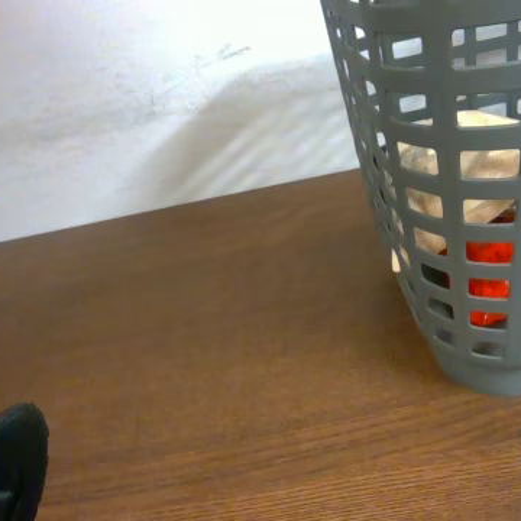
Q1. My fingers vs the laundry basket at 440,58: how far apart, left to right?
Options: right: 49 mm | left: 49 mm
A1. right: 49 mm

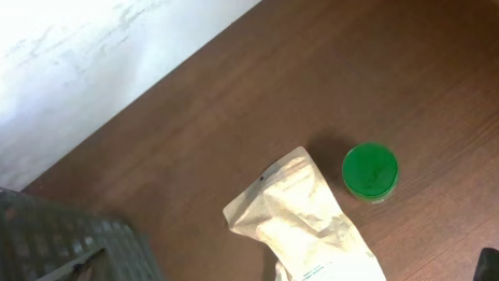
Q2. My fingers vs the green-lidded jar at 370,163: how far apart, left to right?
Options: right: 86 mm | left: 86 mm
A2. right: 86 mm

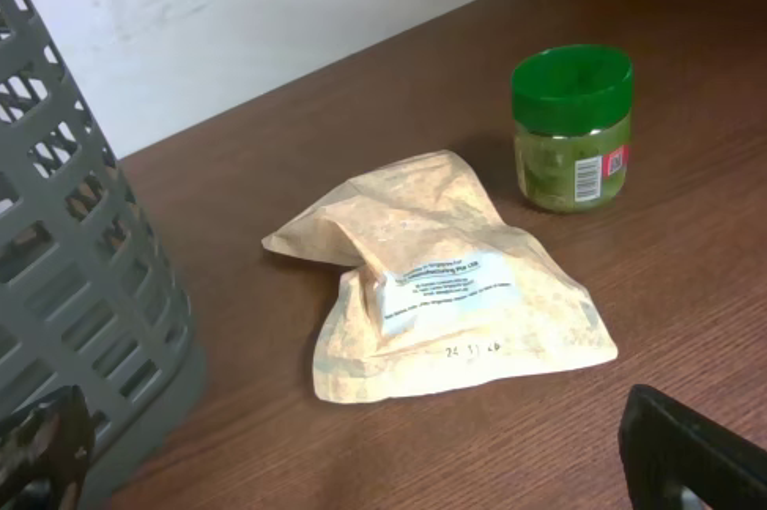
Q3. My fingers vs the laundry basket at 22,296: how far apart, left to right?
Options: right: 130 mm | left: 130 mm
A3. left: 130 mm

